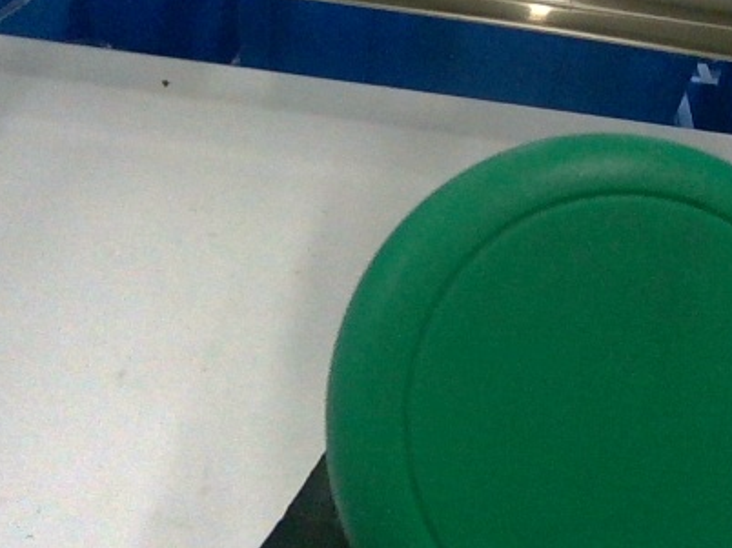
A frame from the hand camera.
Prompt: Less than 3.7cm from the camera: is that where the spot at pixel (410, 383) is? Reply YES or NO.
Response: NO.

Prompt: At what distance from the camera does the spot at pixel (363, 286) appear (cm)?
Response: 6.7

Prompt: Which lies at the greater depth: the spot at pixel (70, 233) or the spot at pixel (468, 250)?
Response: spot at pixel (70, 233)

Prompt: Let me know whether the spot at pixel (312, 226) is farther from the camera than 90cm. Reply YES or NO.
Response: NO.

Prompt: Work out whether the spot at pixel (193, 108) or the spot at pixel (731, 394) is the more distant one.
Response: spot at pixel (193, 108)

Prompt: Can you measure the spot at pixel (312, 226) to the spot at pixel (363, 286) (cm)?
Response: 31.8

